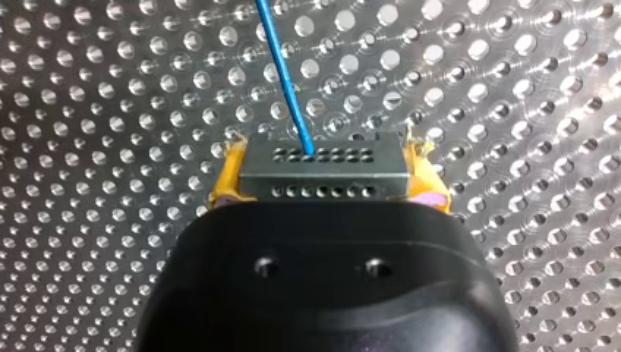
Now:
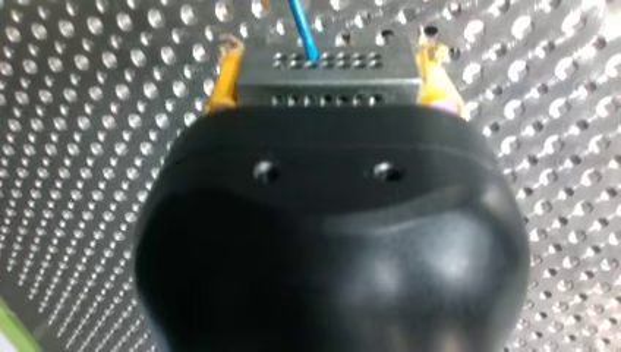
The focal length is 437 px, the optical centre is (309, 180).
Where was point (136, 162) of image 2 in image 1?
[135, 230]
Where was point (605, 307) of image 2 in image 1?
out of view
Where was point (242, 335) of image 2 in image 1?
out of view
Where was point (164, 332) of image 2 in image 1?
on the gripper
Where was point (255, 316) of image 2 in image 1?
out of view
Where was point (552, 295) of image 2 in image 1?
out of view
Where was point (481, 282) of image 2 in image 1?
out of view
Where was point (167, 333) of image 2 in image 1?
on the gripper
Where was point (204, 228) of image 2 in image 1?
on the gripper
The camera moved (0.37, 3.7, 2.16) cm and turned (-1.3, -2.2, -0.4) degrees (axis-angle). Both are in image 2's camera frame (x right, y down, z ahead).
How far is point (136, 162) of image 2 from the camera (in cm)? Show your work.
Same point in image 1: (135, 230)
Lens distortion: small
With the camera's turn undone = (135, 230) rotated by (1.3, 2.2, 0.4) degrees = (154, 218)
Disparity in y = 218 - 162 = 56 px
Pixels from centre = 218 - 180 = 38 px
Depth = (focal length * move down - pixels from centre * move ahead) / disparity = (437 * 3.7 - 38 * 2.16) / 56 = (1616.9 - 82.08) / 56 = 1534.82 / 56 = 27.4 cm
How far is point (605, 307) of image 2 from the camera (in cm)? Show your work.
Same point in image 1: out of view, so can't triangulate
Depth ~ 23.9 cm
